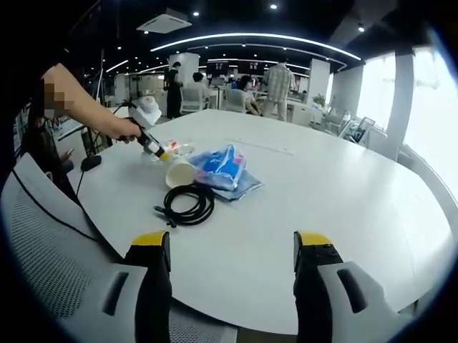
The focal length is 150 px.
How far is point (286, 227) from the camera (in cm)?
26.9
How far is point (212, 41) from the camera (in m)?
3.89
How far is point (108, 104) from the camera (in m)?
3.89
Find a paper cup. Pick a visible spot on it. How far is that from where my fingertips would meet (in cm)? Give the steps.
Where the fingertips would meet: pixel (244, 230), depth ≈ 12.8 cm
Paper cup: pixel (182, 171), depth ≈ 34.4 cm
Ahead = object depth − fingertip depth = 34.4 − 12.8 = 21.6 cm
Right of the fingertips ≈ -12.8 cm
Down from the fingertips ≈ -4.7 cm
Straight-line distance = √(ahead² + right² + down²) = √(21.6² + (-12.8)² + (-4.7)²) = 25.5 cm
